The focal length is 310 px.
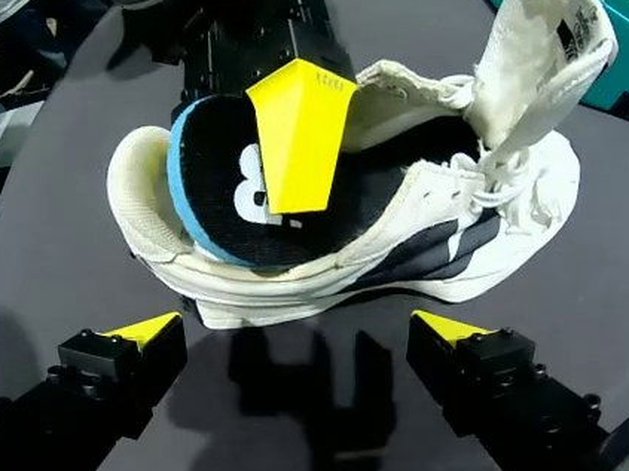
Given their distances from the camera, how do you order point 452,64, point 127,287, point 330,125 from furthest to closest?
1. point 452,64
2. point 127,287
3. point 330,125

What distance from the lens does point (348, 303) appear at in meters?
0.192

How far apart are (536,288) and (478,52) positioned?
263 millimetres

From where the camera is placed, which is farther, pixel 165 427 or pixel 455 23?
pixel 455 23

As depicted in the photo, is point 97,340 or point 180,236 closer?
point 97,340

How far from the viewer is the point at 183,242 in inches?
4.21

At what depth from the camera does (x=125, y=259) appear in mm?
199

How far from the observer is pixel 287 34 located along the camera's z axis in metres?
0.082

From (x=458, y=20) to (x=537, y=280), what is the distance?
329mm

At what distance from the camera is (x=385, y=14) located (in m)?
0.302

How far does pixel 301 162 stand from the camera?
87 millimetres

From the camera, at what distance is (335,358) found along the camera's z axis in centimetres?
18.0

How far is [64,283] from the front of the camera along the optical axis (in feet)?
0.624

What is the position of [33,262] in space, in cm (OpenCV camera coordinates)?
(-24.4, 3.1, 19.4)

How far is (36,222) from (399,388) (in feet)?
1.067

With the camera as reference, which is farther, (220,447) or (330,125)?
(220,447)

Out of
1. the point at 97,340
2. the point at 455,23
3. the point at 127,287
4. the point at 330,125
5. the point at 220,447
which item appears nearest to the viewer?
the point at 97,340

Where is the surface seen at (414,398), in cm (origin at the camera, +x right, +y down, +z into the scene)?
(6.2, 10.2, 17.0)

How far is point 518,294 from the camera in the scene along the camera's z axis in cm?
19.0

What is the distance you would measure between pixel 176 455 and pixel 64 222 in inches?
8.09

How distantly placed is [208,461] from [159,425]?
0.129ft

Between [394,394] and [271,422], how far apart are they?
7.6 centimetres

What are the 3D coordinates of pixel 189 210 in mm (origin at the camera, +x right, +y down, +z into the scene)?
(-33, -6, 79)
